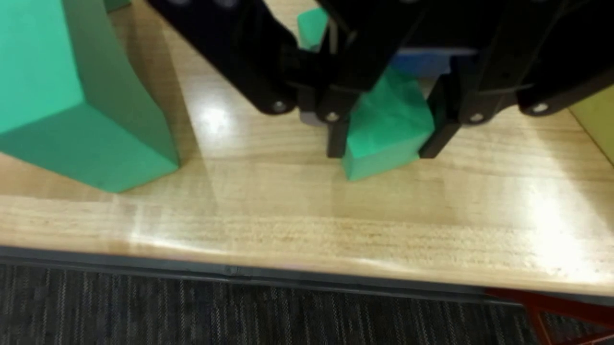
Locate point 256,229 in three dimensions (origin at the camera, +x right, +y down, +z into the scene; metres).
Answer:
(-0.028, 0.030, 0.191)

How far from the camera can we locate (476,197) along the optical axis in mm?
194

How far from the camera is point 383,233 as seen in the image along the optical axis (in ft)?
0.620

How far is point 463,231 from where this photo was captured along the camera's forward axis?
0.620 ft

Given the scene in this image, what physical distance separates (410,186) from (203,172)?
117mm

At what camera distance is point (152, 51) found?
0.224 metres

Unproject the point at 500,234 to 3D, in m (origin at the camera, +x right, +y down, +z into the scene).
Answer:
(0.102, 0.032, 0.188)

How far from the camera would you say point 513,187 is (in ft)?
0.640

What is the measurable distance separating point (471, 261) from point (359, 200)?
0.066 m

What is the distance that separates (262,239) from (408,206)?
0.268 ft

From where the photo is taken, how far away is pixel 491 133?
0.205 m

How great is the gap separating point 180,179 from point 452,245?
153 millimetres

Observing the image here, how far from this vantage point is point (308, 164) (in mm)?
201

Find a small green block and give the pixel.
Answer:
[388,124]

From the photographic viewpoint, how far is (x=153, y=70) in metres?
0.220
